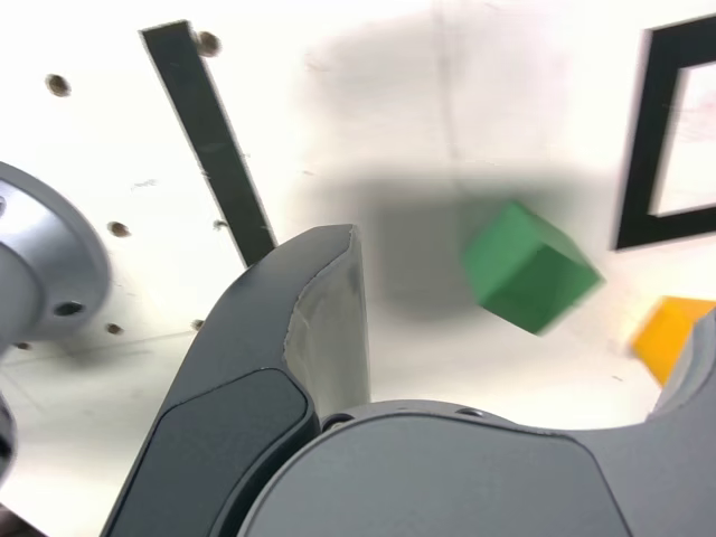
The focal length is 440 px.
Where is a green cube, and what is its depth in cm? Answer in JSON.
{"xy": [526, 269], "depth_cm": 18.4}
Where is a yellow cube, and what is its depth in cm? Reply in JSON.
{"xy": [669, 336], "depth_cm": 24.4}
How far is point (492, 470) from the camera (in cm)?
5.4
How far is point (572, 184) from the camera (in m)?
0.20
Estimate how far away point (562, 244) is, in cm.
19.8
